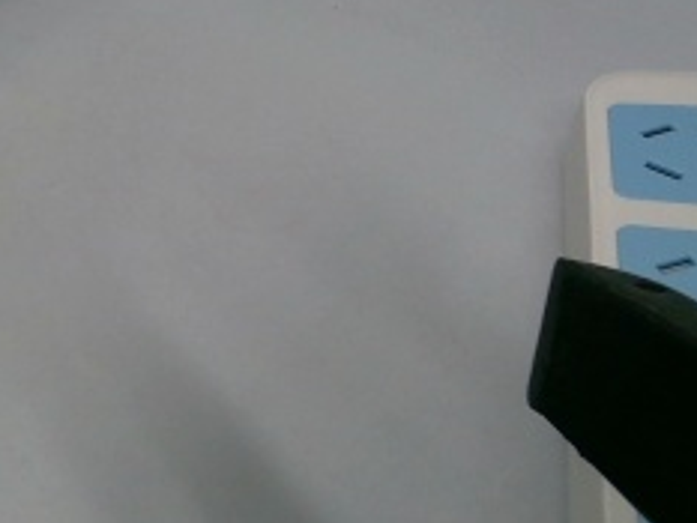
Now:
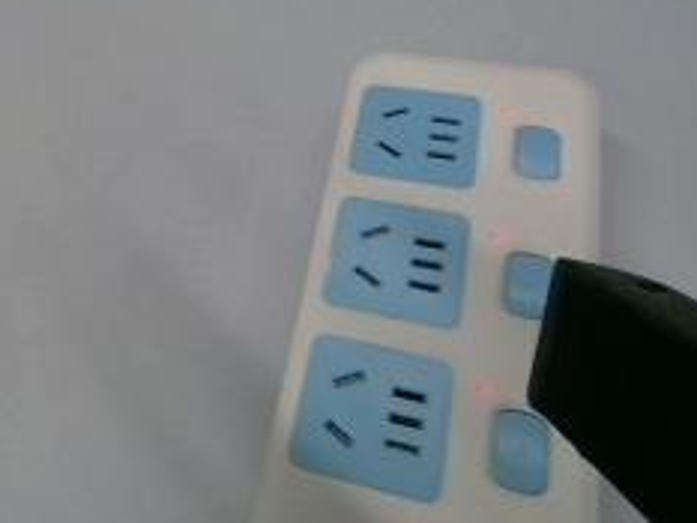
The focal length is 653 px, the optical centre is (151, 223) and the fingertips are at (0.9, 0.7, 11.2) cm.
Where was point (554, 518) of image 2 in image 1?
out of view
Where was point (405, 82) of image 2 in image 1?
[660, 98]
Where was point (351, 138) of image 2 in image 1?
[608, 161]
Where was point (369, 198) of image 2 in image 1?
[653, 226]
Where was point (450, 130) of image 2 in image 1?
out of view
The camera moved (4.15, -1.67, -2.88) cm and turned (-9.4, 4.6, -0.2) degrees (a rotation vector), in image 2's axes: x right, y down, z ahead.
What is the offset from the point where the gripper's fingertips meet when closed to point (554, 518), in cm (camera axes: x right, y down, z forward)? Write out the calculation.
In image 1: out of view, so can't triangulate
Depth by eye ≈ 14.0 cm
Right of the camera ≈ 8.8 cm
Down from the camera ≈ 6.4 cm
From the fingertips = (right, down, depth) - fingertips = (8.8, 6.4, 14.0) - (0.9, 0.7, 11.2) = (7.9, 5.7, 2.8) cm
Is that point where the fingertips would close? no
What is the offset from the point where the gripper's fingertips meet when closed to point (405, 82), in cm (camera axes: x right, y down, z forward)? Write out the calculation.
In image 1: (660, 98)
Lens distortion: small
Corrected for the turn = (660, 98) rotated by (9.4, -4.6, 0.2) degrees = (601, -5)
Shift in x = 601 - 405 = 196 px
Pixels from centre = 601 - 151 = 450 px
Depth = (focal length · move right - pixels from centre · move ahead) / shift = (653 · 4.15 - 450 · (-2.88)) / 196 = (2709.95 - (-1296)) / 196 = 4005.95 / 196 = 20.4 cm
Right of the camera = (x - centre x) · depth / focal length = (405 - 151) · 20.4 / 653 = 7.9 cm
Down from the camera = (y - centre y) · depth / focal length = (82 - 223) · 20.4 / 653 = -4.4 cm
From the fingertips = (right, down, depth) - fingertips = (7.9, -4.4, 20.4) - (0.9, 0.7, 11.2) = (7.0, -5.1, 9.2) cm
Is that point where the fingertips would close? no
